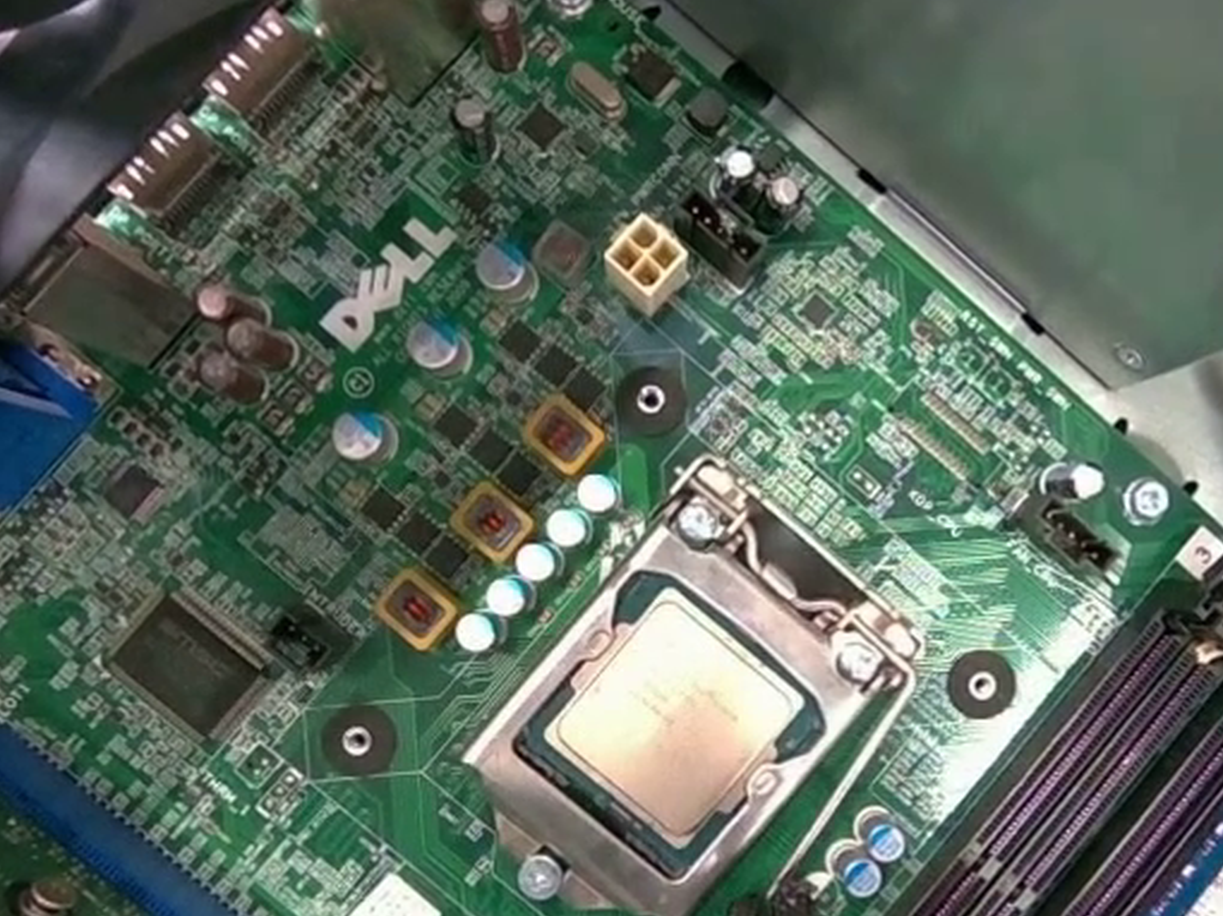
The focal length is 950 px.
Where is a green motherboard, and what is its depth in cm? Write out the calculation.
Pixel: (876, 411)
Endpoints: (118, 202), (896, 894)
Size in pixels = √((896 - 118)² + (894 - 202)²) = 1041 px
Actual size ≈ 17.7 cm
Distance from the camera = focal length · actual size / size in pixels = 950 · 17.7 / 1041 = 16.2 cm
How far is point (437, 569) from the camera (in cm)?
16.1
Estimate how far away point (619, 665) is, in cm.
15.8
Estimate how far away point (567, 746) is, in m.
0.157
